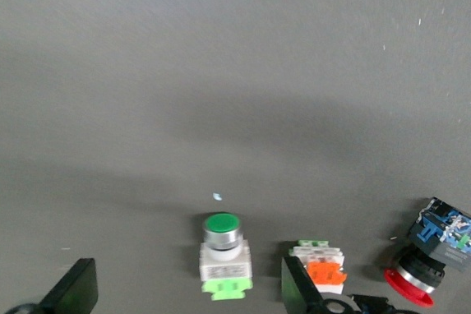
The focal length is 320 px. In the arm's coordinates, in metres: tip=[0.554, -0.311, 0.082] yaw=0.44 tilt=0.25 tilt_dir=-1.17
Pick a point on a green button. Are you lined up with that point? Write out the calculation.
Green button: pixel (221, 222)
Going straight down, the gripper lands at: (197, 199)
Gap right in the image ≈ 0.018 m
Gap up in the image ≈ -0.012 m
Image right, in the arm's axes = (cos(yaw), sin(yaw)) = (cos(0.44), sin(0.44)) = (0.905, 0.426)
Image up, in the arm's axes = (-sin(yaw), cos(yaw)) = (-0.426, 0.905)
Move = gap right * image right + gap up * image up = 0.018 * (0.905, 0.426) + (-0.012) * (-0.426, 0.905) = (0.021, -0.003) m
Goal = tip + move = (0.554, -0.311) + (0.021, -0.003) = (0.575, -0.314) m
Length of the move = sqrt(0.021^2 + (-0.003)^2) = 0.021 m
Lined up (within 0.02 m)? 0.021 >= 0.02, so no
